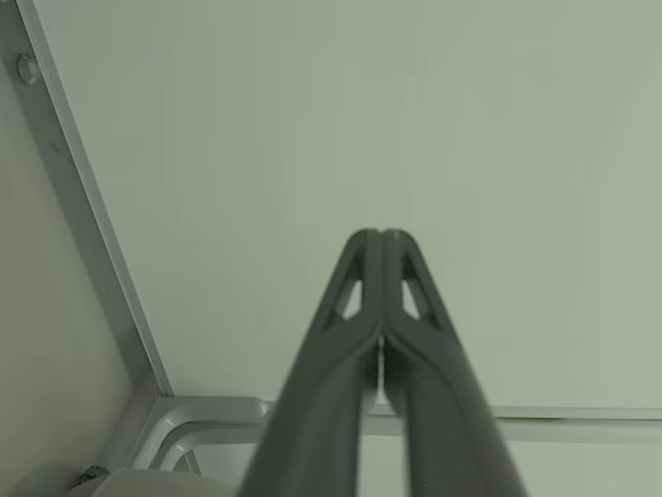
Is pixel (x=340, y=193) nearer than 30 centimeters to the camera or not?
no
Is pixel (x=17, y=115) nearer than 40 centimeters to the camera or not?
no
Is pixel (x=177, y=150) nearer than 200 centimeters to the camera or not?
yes
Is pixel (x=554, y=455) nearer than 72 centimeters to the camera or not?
no
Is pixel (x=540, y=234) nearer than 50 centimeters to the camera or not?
no
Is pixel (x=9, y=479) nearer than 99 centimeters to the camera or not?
yes
